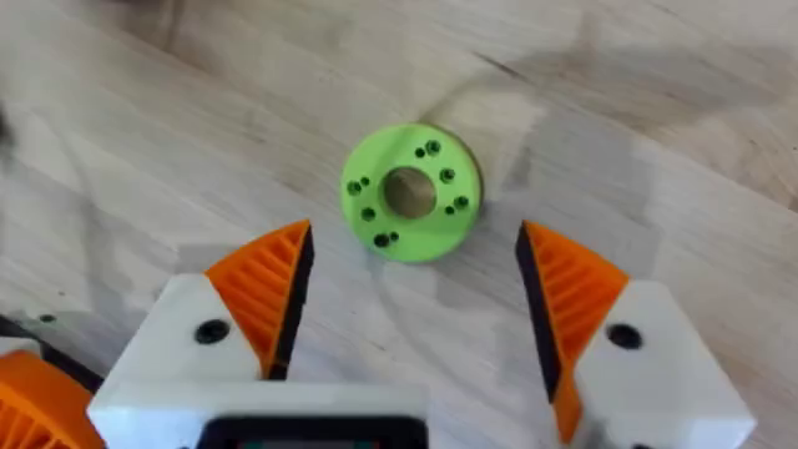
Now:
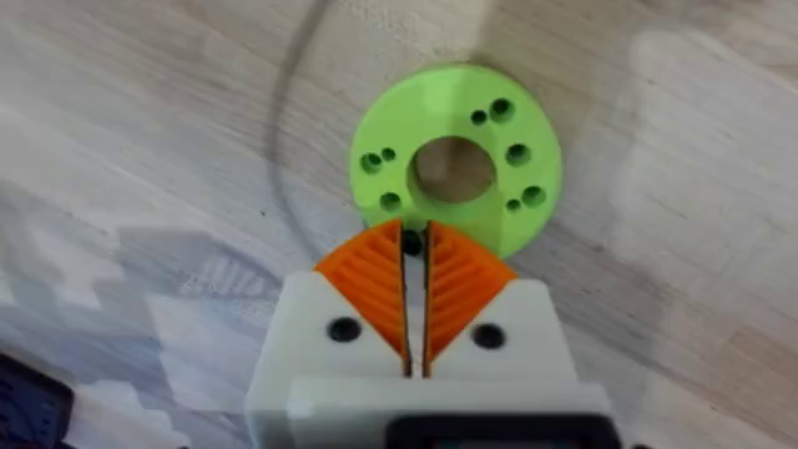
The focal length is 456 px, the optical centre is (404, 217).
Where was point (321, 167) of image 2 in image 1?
[325, 195]
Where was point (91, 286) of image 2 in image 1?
[151, 293]
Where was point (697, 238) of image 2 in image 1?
[587, 241]
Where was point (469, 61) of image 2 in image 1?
[421, 122]
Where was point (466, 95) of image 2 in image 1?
[411, 138]
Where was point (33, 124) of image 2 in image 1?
[134, 169]
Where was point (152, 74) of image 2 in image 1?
[219, 134]
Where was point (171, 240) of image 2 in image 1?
[216, 253]
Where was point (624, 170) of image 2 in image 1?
[528, 191]
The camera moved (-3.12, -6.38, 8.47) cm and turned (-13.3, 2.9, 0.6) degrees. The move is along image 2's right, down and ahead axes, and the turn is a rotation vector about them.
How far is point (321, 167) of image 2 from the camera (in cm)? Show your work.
Match in image 1: (325, 195)
Lens distortion: small
Without the rotation = (325, 195) rotated by (13.3, -2.9, -0.6) degrees = (296, 86)
Parallax in y = 86 - 167 = -81 px
Pixels from centre = 86 - 217 = -131 px
Depth = (focal length * move down - pixels from centre * move ahead) / parallax = (456 * (-6.38) - (-131) * 8.47) / (-81) = (-2909.28 - (-1109.57)) / (-81) = -1799.71 / (-81) = 22.2 cm
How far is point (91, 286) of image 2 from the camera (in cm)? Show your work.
Match in image 1: (151, 293)
Lens distortion: small
Without the rotation = (151, 293) rotated by (13.3, -2.9, -0.6) degrees = (124, 190)
Parallax in y = 190 - 286 = -96 px
Pixels from centre = 190 - 217 = -27 px
Depth = (focal length * move down - pixels from centre * move ahead) / parallax = (456 * (-6.38) - (-27) * 8.47) / (-96) = (-2909.28 - (-228.69)) / (-96) = -2680.59 / (-96) = 27.9 cm
